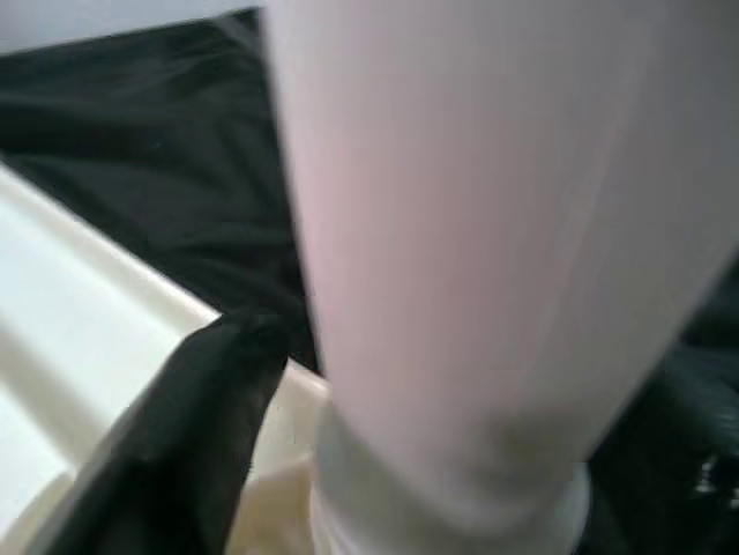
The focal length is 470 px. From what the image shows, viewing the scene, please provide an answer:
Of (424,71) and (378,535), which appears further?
(378,535)

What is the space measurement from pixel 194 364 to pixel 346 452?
0.086 feet

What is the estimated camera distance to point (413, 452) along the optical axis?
6.2 cm

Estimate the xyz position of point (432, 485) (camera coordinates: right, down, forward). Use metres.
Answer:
(0.008, 0.029, 0.063)

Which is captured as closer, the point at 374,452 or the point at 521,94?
the point at 521,94

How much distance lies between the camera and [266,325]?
0.083 meters

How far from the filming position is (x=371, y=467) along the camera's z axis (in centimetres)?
6.8

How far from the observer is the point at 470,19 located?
0.046m

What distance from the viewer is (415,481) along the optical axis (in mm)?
64

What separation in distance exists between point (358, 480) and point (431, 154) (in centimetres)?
4.8

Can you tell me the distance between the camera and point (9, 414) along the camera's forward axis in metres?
0.261

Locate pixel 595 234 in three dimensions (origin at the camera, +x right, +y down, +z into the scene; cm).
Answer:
(2.5, -0.4, 5.2)

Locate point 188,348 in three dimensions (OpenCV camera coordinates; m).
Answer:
(-0.028, 0.012, 0.073)

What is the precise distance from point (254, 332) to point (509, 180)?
0.050 metres

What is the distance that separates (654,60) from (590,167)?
0.036ft

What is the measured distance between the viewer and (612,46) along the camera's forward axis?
0.043 meters

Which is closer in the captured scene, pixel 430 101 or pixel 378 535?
pixel 430 101

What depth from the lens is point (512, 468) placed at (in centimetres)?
6.1

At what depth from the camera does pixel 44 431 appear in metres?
0.255
